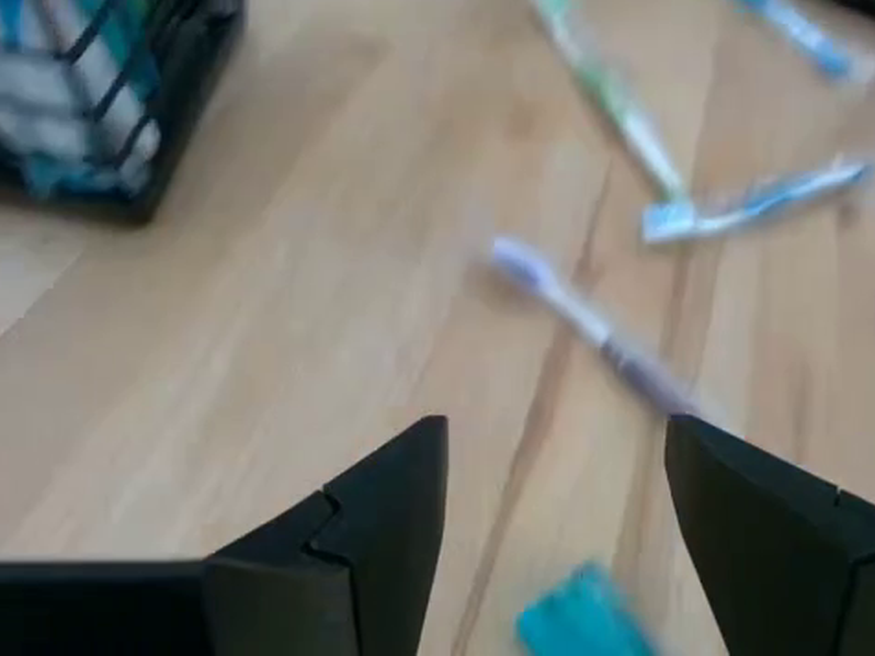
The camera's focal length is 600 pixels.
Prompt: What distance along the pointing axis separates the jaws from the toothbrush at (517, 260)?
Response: It's 177 mm.

